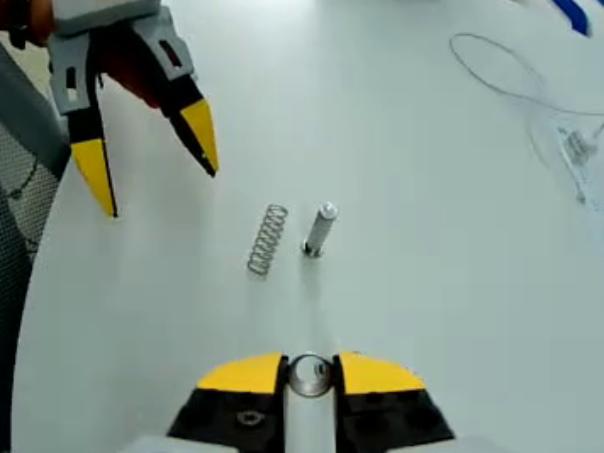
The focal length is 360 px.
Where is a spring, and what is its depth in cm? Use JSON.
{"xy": [262, 255], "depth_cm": 25.2}
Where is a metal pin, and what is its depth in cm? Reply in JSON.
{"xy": [326, 216], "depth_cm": 21.6}
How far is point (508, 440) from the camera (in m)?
0.196
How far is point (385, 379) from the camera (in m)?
0.084
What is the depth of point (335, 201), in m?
0.293
